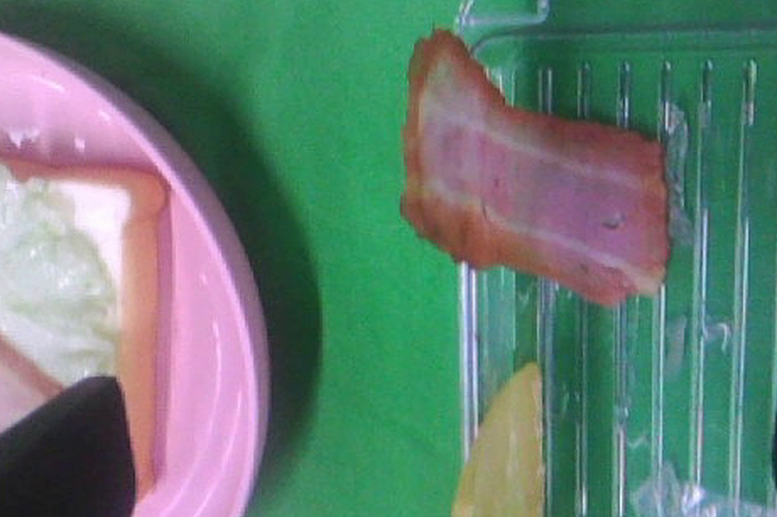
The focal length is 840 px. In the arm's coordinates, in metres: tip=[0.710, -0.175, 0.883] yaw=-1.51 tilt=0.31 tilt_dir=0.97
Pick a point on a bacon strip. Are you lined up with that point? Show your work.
Bacon strip: at (510, 186)
Going straight down, the gripper lands at: (535, 239)
Error right in the image ~ -0.006 m
Error up in the image ~ 0.016 m
Image right, in the arm's axes = (cos(yaw), sin(yaw)) = (cos(-1.51), sin(-1.51)) = (0.061, -0.998)
Image up, in the arm's axes = (-sin(yaw), cos(yaw)) = (0.998, 0.061)
Move = error right * image right + error up * image up = -0.006 * (0.061, -0.998) + 0.016 * (0.998, 0.061) = (0.016, 0.007) m
Target = tip + move = (0.710, -0.175) + (0.016, 0.007) = (0.726, -0.168) m
Distance to move = sqrt(0.016**2 + 0.007**2) = 0.017 m
Lined up (within 0.02 m)? 0.017 < 0.02, so yes
